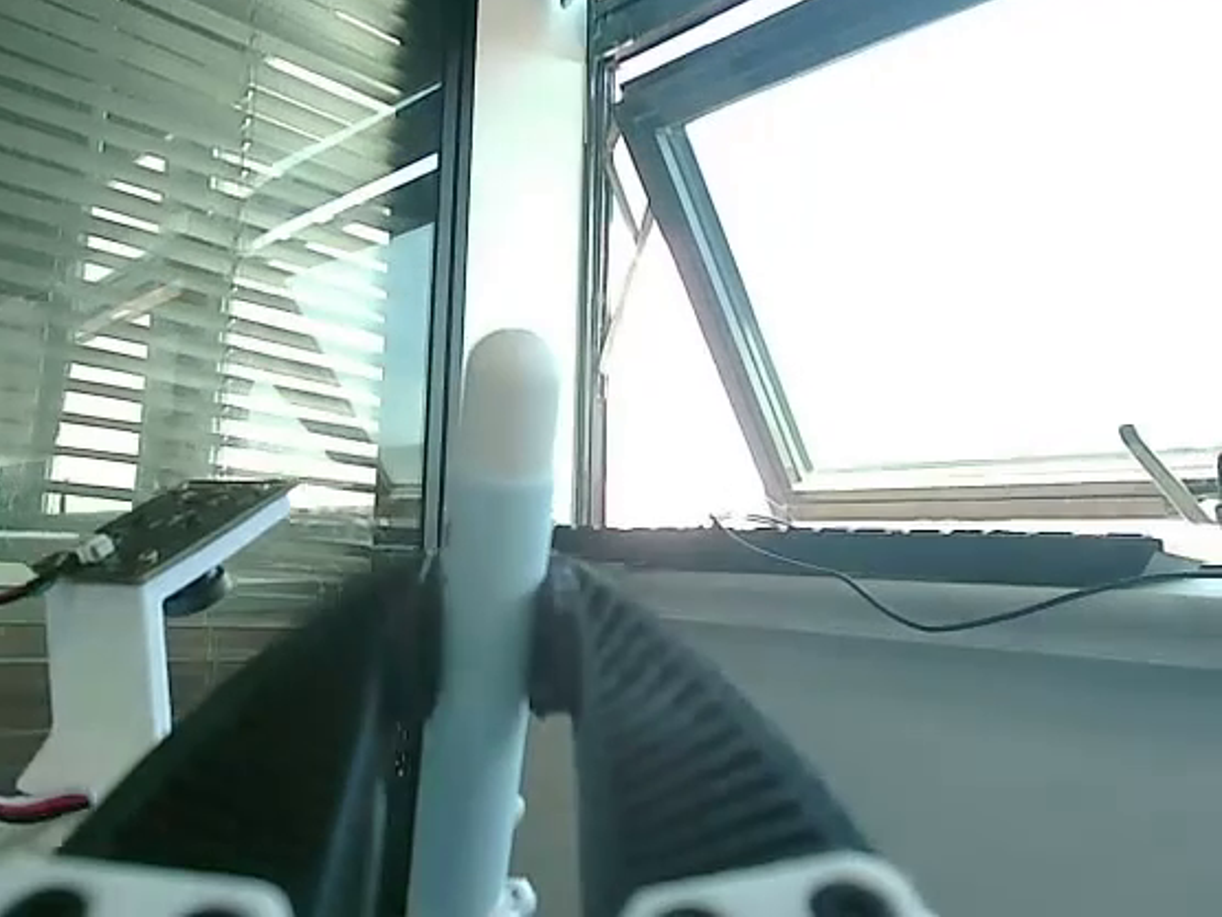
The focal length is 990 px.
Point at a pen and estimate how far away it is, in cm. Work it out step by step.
Pixel: (486, 524)
Endpoints: (442, 620), (529, 629)
Size in pixels = √((529 − 442)² + (629 − 620)²) = 87 px
Real size ≈ 1.1 cm
Distance from the camera = focal length × real size ÷ size in pixels = 990 × 1.1 ÷ 87 = 12.5 cm
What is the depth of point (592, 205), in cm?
100.8
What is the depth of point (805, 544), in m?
0.559
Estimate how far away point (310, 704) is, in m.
0.099
